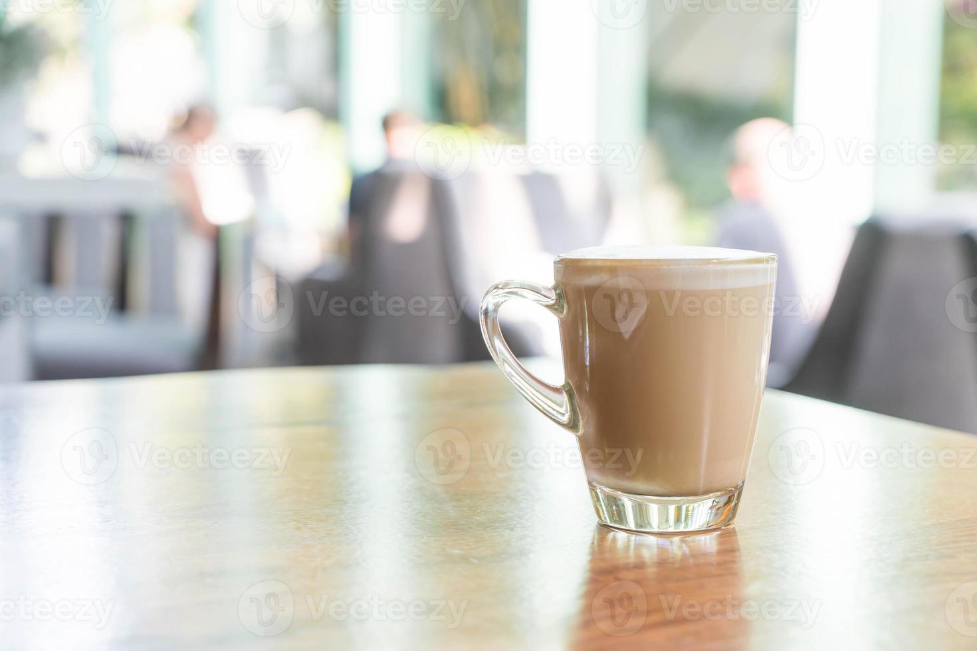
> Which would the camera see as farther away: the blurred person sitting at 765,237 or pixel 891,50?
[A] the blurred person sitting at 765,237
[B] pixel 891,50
B
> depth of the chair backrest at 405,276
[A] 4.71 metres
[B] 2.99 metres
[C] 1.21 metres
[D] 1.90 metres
A
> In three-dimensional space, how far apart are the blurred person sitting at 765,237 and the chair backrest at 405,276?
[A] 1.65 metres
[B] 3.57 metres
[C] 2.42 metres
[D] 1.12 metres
D
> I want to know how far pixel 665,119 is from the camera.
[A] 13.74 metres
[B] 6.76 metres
B
